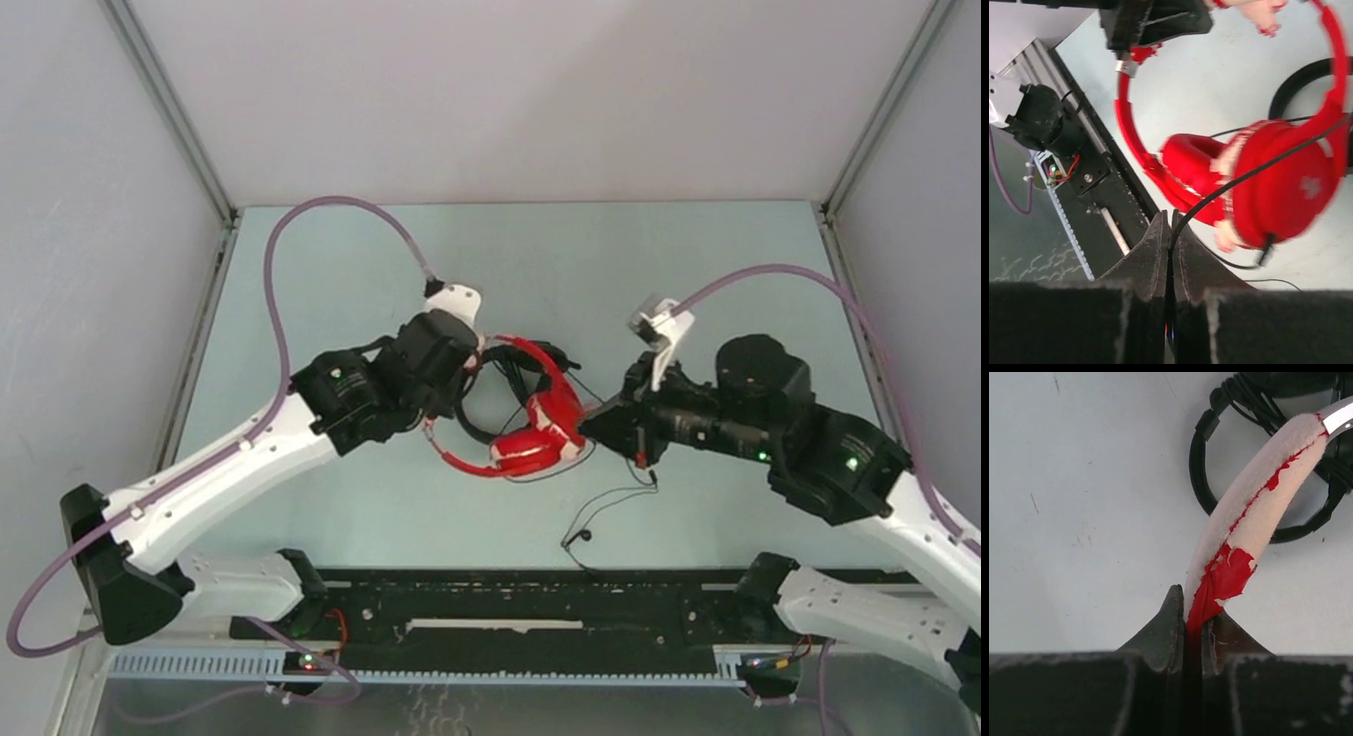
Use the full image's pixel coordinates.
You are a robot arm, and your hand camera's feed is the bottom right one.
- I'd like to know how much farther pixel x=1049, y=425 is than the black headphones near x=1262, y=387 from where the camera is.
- 0.100 m.
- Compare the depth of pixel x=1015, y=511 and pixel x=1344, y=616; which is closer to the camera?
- Pixel x=1344, y=616.
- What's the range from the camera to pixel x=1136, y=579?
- 0.377 m.
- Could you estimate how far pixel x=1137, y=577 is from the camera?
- 0.377 m.
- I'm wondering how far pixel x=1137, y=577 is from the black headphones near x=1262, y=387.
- 0.234 m.
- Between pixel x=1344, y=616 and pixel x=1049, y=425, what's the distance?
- 0.396 m.
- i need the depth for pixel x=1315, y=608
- 0.334 m.
